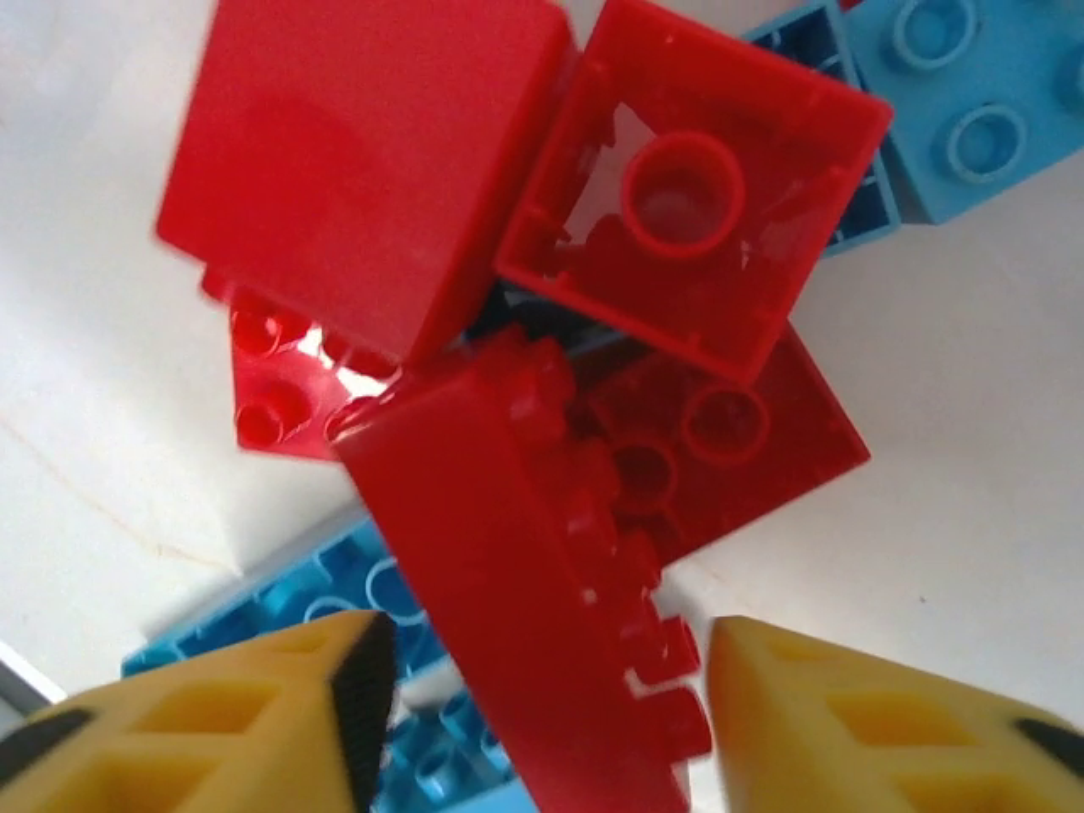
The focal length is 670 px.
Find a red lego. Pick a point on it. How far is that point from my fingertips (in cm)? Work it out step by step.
Where the fingertips would meet: pixel (548, 644), depth ≈ 9.4 cm
Red lego: pixel (690, 253), depth ≈ 7.0 cm
Ahead = object depth − fingertip depth = 7.0 − 9.4 = -2.4 cm
Right of the fingertips ≈ 1.5 cm
Down from the fingertips ≈ -5.0 cm
Distance = √(ahead² + right² + down²) = √((-2.4)² + 1.5² + (-5.0)²) = 5.7 cm
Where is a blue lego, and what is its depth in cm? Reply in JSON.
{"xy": [979, 77], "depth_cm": 8.6}
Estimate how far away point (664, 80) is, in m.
0.072
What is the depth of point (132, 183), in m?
0.127
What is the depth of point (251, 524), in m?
0.146
